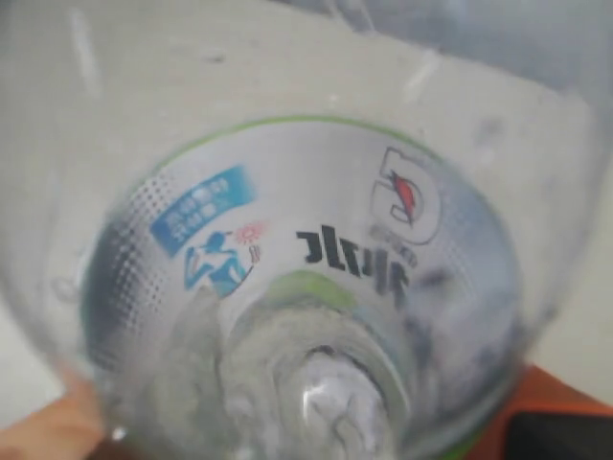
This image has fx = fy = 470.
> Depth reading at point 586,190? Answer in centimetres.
44.5
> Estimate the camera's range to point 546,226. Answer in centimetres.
42.2
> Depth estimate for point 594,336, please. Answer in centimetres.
38.0
